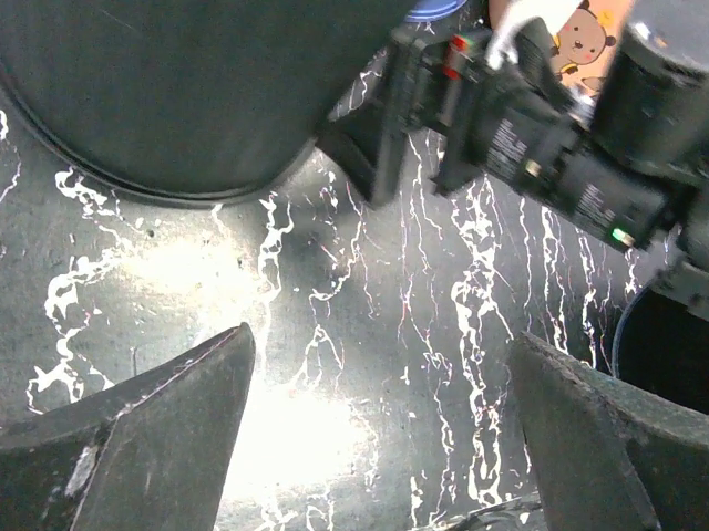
the container at (168, 90) observed depth ... 26 centimetres
pixel (425, 459) observed depth ... 42 centimetres
pixel (382, 257) observed depth ... 42 centimetres
pixel (627, 485) observed depth ... 7 centimetres
pixel (44, 180) observed depth ... 32 centimetres
pixel (493, 304) observed depth ... 47 centimetres
